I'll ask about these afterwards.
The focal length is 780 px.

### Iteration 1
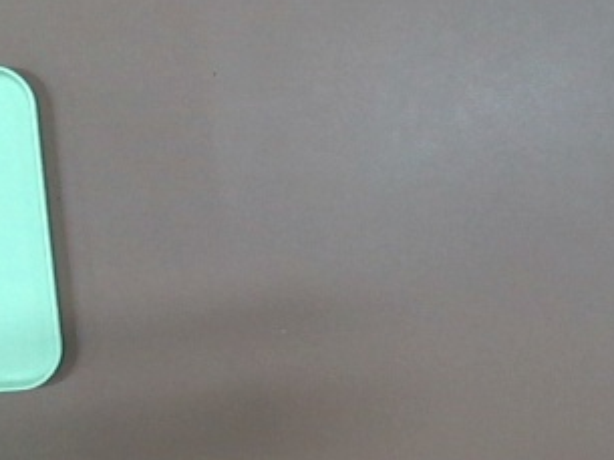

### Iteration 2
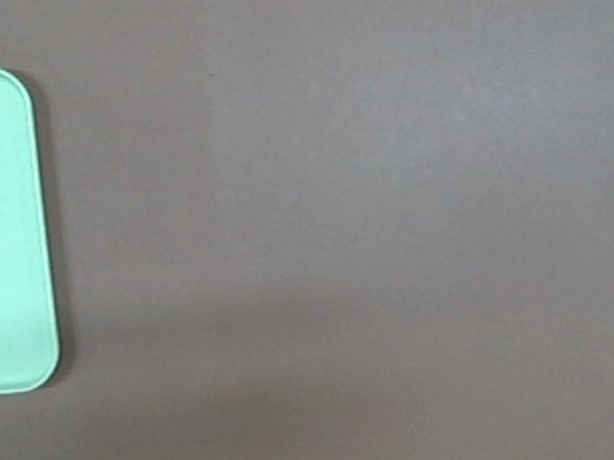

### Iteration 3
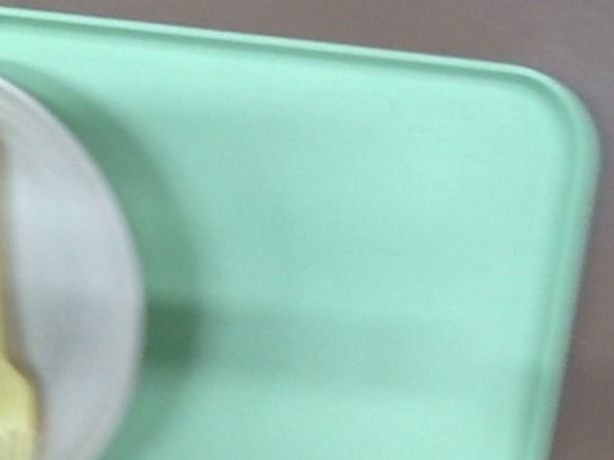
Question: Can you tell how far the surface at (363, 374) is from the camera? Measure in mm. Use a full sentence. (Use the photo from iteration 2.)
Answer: Seen from the camera, the surface at (363, 374) lies at a depth of 637 mm.

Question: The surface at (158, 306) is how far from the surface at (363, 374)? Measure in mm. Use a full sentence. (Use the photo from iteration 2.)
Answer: The 3D distance between the surface at (363, 374) and the surface at (158, 306) comes to 177 mm.

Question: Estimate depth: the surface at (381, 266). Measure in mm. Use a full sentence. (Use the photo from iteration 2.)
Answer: The surface at (381, 266) appears at a camera distance of 631 mm.

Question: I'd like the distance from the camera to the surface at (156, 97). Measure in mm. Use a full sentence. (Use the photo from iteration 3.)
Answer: The surface at (156, 97) lies at roughly 310 mm from the camera.

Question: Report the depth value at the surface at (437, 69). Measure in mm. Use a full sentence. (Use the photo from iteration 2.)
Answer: The surface at (437, 69) has a depth from the camera of 618 mm.

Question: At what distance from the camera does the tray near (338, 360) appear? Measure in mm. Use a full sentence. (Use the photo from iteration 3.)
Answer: The tray near (338, 360) appears at a camera distance of 316 mm.

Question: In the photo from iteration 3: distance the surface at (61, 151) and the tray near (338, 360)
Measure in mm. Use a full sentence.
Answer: The estimated distance from the tray near (338, 360) to the surface at (61, 151) is 139 mm.

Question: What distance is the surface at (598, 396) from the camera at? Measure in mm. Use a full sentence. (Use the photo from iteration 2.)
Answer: The distance between the lens and the surface at (598, 396) is 624 mm.

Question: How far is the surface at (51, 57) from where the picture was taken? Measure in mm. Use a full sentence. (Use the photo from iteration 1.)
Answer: Relative to the camera, the surface at (51, 57) sits at a depth of 640 mm.

